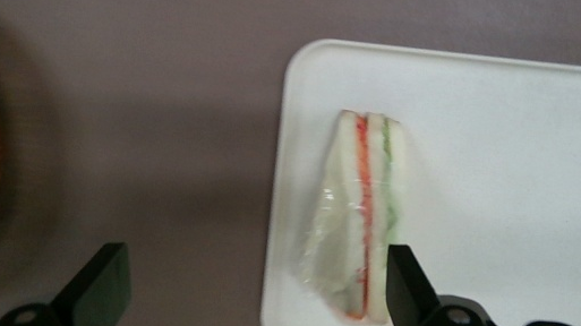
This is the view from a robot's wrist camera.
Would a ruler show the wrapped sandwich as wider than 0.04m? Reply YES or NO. YES
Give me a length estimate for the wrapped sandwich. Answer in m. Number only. 0.163
